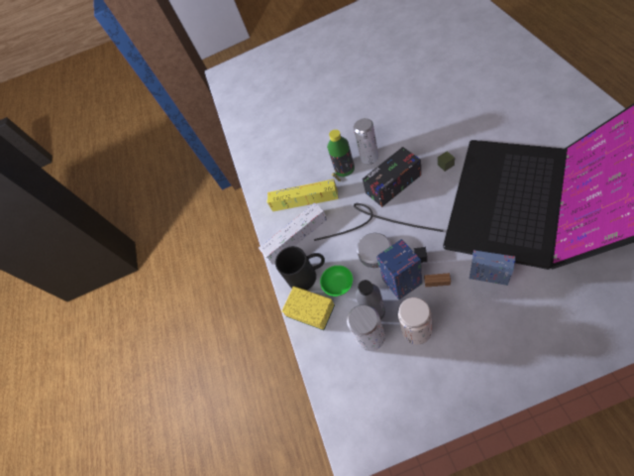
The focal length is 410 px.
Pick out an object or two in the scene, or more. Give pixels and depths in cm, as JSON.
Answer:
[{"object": "box", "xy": [392, 177], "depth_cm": 104.2}, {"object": "can", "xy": [371, 248], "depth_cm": 99.1}]

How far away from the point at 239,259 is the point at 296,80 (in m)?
0.96

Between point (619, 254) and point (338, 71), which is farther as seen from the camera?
point (338, 71)

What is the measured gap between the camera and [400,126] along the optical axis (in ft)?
3.98

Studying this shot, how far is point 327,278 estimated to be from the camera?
100.9 centimetres

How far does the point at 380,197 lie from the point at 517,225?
32.8 centimetres

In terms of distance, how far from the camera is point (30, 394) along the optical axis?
1960 millimetres

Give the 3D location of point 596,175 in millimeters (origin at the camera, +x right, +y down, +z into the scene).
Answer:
(600, -135, 873)

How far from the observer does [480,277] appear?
0.91 metres

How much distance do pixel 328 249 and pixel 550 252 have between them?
0.51 m

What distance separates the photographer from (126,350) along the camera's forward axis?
1951mm

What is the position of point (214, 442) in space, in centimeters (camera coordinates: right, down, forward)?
(-41.2, 82.2, 163.6)

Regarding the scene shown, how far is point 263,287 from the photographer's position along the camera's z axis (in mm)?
1941

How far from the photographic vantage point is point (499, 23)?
133.0 cm

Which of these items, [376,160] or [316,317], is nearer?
[316,317]

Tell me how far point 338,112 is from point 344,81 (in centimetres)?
14.3

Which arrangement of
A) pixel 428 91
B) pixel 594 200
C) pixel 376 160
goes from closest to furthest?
pixel 594 200 < pixel 376 160 < pixel 428 91

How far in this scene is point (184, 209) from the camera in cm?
232.0
